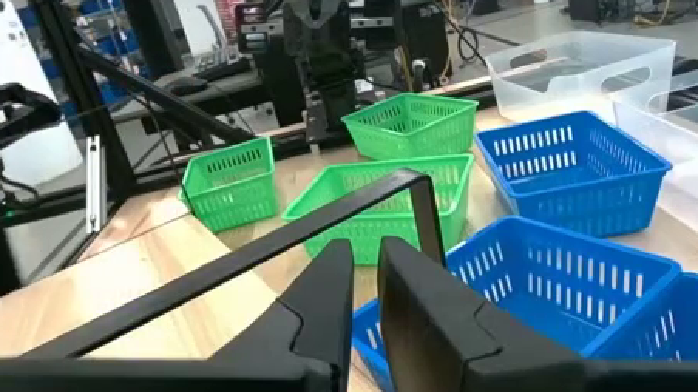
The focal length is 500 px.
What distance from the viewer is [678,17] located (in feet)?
14.887

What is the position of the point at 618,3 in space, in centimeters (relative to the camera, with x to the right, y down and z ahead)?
(270.0, -193.6, 511.2)

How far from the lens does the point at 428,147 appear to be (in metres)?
0.602

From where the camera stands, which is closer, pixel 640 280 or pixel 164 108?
pixel 640 280

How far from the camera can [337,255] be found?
95mm

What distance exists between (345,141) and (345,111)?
0.153ft

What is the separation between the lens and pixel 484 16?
19.608 feet

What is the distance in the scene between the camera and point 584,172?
20.34 inches

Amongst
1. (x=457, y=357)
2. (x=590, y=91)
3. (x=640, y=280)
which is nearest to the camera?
(x=457, y=357)

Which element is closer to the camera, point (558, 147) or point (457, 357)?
point (457, 357)

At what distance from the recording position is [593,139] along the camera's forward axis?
1.669 feet

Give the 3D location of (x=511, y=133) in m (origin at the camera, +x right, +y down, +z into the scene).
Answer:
(0.170, -0.066, 0.535)

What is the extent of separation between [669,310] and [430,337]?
0.257 meters

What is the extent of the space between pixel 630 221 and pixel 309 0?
0.386 m

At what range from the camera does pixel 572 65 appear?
788mm

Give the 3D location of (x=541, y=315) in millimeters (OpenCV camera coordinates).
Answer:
(123, 77, 335)

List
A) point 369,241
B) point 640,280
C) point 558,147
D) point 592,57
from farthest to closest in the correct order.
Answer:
point 592,57 → point 558,147 → point 369,241 → point 640,280

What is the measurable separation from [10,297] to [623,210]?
0.515 m

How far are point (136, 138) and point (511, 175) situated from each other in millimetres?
583

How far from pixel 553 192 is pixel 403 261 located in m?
0.322

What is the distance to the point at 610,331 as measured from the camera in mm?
252

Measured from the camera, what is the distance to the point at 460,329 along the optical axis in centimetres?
6.8

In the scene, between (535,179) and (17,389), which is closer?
(17,389)
